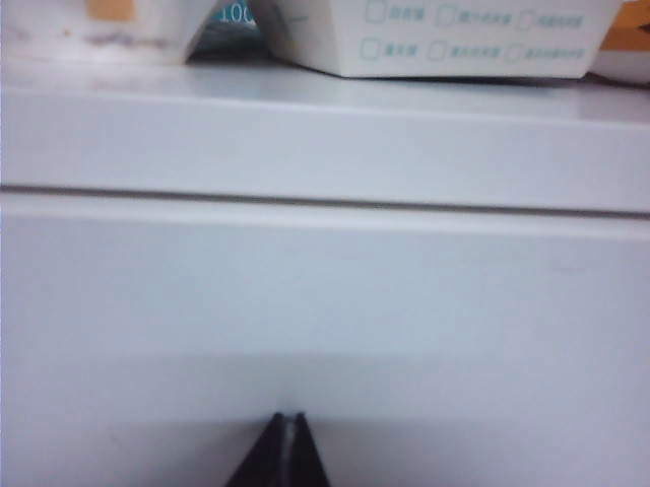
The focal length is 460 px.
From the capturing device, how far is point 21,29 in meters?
0.146

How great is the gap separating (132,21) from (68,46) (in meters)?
0.022

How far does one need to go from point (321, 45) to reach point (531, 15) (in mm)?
82

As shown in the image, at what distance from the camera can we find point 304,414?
0.101 m

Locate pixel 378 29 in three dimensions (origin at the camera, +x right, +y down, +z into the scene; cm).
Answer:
(1.6, -7.6, 16.4)

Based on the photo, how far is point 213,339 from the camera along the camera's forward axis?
94 mm

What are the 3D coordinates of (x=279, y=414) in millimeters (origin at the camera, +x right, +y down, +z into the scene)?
(-11, 34, 92)

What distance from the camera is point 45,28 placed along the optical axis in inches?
5.80

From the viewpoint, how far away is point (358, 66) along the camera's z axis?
0.168 m

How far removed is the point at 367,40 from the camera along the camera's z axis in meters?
0.165

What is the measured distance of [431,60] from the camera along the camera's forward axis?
0.173 m

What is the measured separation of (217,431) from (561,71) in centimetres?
18.4

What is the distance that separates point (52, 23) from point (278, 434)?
146 mm

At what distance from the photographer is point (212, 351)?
95 mm

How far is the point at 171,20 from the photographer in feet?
0.525

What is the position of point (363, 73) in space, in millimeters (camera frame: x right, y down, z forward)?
(11, -63, 170)
